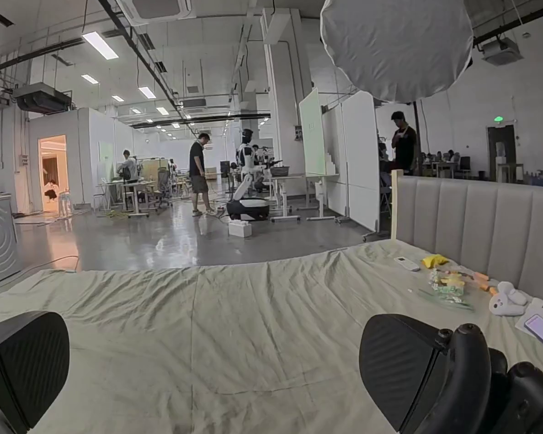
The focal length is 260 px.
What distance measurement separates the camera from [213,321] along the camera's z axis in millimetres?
701

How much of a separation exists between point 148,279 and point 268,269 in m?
0.485

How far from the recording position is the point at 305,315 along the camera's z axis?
73.5 centimetres

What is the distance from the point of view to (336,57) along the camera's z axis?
1093 millimetres

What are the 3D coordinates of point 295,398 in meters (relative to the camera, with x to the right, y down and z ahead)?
(0.063, 0.355, 0.438)

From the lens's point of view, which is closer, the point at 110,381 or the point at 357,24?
the point at 110,381

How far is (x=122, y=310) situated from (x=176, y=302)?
0.179 m

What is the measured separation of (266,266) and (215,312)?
1.250ft

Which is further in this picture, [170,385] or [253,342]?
[253,342]

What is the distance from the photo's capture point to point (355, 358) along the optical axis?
0.540 m

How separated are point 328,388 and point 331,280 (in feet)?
1.638

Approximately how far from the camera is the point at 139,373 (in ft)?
1.512

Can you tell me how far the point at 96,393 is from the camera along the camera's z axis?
0.372 meters

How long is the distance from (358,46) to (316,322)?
3.820ft

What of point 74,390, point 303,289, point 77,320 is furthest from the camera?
point 303,289

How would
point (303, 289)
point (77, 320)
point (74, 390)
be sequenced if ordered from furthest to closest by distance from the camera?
point (303, 289)
point (77, 320)
point (74, 390)

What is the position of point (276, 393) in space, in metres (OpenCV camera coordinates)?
(0.027, 0.354, 0.454)

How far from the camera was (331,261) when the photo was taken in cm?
111.1

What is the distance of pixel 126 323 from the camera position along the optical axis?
639 mm

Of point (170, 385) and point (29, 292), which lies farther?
point (29, 292)

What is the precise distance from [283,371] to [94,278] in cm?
84.2

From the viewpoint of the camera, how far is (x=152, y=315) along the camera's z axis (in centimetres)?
70.3

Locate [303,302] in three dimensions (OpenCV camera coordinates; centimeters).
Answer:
(10.7, 27.0, 80.3)
